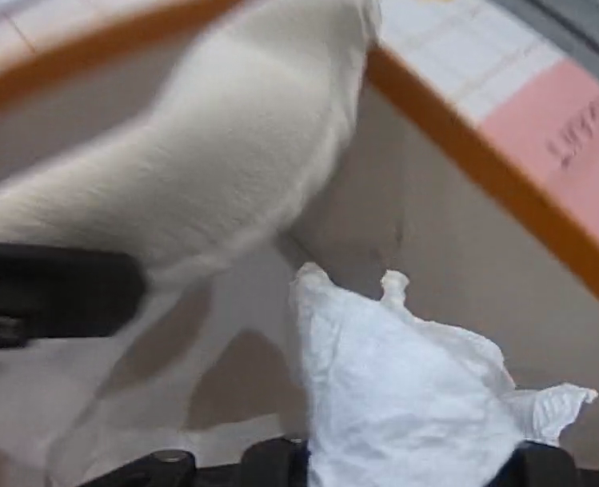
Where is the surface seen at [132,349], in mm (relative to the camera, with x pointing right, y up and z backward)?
(-64, -38, -218)

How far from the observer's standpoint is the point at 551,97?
351 millimetres

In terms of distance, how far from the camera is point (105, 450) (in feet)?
0.654

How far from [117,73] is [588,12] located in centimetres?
147.0

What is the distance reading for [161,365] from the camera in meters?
0.217

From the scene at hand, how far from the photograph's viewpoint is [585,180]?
1.034 ft

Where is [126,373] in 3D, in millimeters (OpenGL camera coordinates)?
(-65, -47, -214)

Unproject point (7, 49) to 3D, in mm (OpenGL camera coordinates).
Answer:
(-169, 109, -300)

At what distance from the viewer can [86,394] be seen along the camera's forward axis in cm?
20.7

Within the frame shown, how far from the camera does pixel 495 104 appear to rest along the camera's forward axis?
0.338 metres

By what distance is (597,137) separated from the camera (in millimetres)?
337

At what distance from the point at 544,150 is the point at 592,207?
0.142 feet

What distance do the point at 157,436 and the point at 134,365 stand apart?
27 millimetres

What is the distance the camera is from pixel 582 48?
3.943ft

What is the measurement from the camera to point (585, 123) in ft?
1.122
